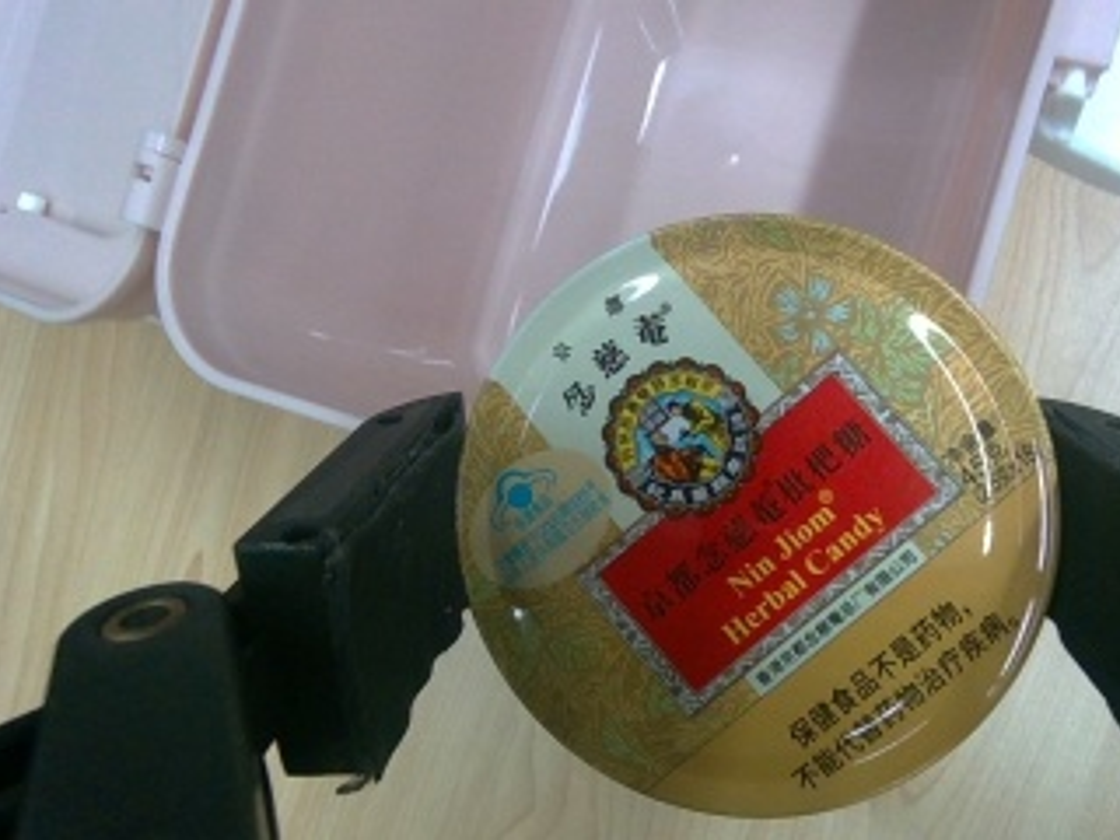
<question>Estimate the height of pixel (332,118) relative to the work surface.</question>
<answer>Approx. 96 millimeters</answer>
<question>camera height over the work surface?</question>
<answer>Approx. 257 millimeters</answer>
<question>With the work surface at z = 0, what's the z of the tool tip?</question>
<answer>Approx. 144 millimeters</answer>
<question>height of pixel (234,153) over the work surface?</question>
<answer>Approx. 122 millimeters</answer>
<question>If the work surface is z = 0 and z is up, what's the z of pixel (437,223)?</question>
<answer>Approx. 42 millimeters</answer>
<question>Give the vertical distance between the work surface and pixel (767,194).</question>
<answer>Approx. 0 millimeters</answer>
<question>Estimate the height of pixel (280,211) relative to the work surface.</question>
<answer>Approx. 105 millimeters</answer>
